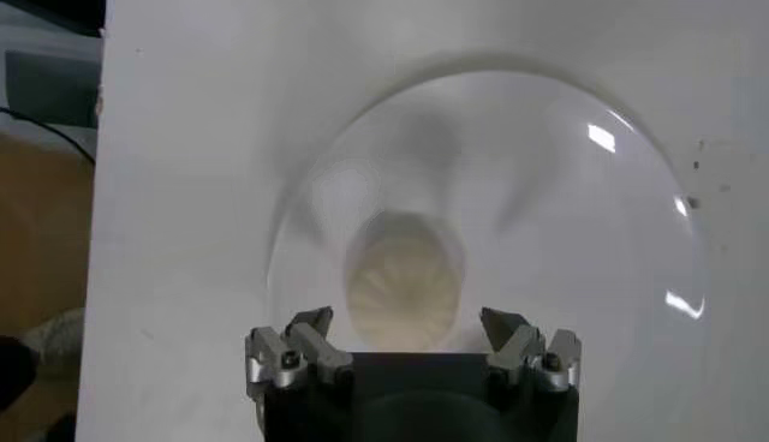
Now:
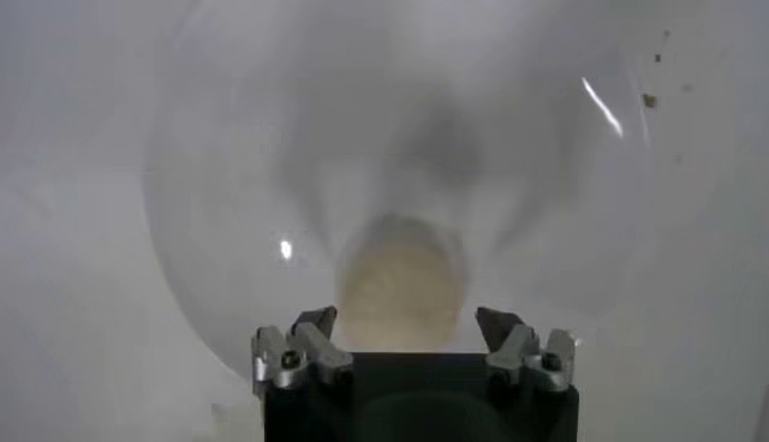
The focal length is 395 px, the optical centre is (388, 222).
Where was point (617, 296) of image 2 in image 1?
[679, 375]
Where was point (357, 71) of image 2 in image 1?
[442, 202]
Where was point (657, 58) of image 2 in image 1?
[696, 165]
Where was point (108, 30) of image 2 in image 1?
[229, 183]
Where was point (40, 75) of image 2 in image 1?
[173, 225]
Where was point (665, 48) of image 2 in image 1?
[702, 157]
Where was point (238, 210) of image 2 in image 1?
[346, 330]
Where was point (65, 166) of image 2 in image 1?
[193, 301]
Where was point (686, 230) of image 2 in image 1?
[736, 310]
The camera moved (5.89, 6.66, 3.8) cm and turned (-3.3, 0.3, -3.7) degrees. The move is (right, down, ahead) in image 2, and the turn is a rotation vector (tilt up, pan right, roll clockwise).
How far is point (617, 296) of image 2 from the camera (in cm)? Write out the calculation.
Match in image 1: (679, 375)
Lens distortion: small
Without the rotation = (679, 375) rotated by (3.3, -0.3, 3.7) degrees = (660, 367)
Shift in y = 367 - 296 = 71 px
Pixels from centre = 367 - 222 = 145 px
Depth = (focal length · move down - pixels from centre · move ahead) / shift = (395 · 6.66 - 145 · 3.8) / 71 = (2630.7 - 551) / 71 = 2079.7 / 71 = 29.3 cm
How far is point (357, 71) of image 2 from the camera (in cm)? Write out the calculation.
Match in image 1: (442, 202)
Lens distortion: small
Without the rotation = (442, 202) rotated by (3.3, -0.3, 3.7) degrees = (442, 183)
Shift in y = 183 - 71 = 112 px
Pixels from centre = 183 - 222 = -39 px
Depth = (focal length · move down - pixels from centre · move ahead) / shift = (395 · 6.66 - (-39) · 3.8) / 112 = (2630.7 - (-148.2)) / 112 = 2778.9 / 112 = 24.8 cm
